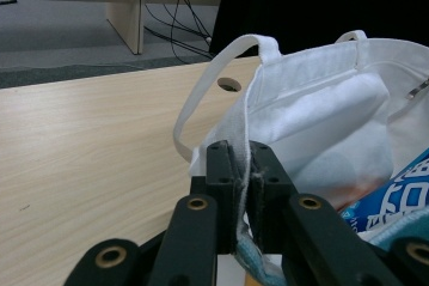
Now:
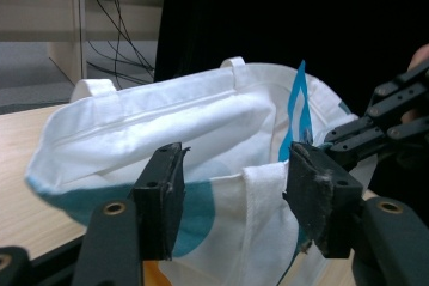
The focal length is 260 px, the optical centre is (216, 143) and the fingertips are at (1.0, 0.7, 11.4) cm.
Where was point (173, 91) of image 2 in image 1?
[316, 64]
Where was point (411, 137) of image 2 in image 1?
out of view
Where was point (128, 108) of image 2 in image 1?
[281, 83]
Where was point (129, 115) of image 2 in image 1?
[280, 92]
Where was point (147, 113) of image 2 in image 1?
[293, 90]
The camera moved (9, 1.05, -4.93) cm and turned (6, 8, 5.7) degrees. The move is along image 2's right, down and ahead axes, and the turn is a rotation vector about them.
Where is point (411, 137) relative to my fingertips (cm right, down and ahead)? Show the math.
In image 1: out of view, so can't triangulate
Estimated depth ≈ 17.8 cm
Right of the camera ≈ 13.5 cm
Down from the camera ≈ -0.5 cm
From the fingertips = (right, down, depth) − fingertips = (13.5, -0.5, 17.8) − (1.0, 0.7, 11.4) = (12.5, -1.2, 6.4) cm
Between the fingers? no
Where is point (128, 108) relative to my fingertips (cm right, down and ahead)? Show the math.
In image 1: (281, 83)
Lens distortion: small
Without the rotation = (281, 83) rotated by (-6, -8, -5.7) degrees = (238, 108)
Disparity in x = 238 − 128 = 110 px
Pixels from centre = 238 − 216 = 22 px
Depth = (focal length × move right − pixels from centre × move ahead) / disparity = (260 × 9 − 22 × (-4.93)) / 110 = (2340 − (-108.46)) / 110 = 2448.46 / 110 = 22.3 cm
Right of the camera = (x − centre x) × depth / focal length = (128 − 216) × 22.3 / 260 = -7.5 cm
Down from the camera = (y − centre y) × depth / focal length = (108 − 143) × 22.3 / 260 = -3.0 cm
From the fingertips = (right, down, depth) − fingertips = (-7.5, -3.0, 22.3) − (1.0, 0.7, 11.4) = (-8.5, -3.7, 10.9) cm
Between the fingers? no
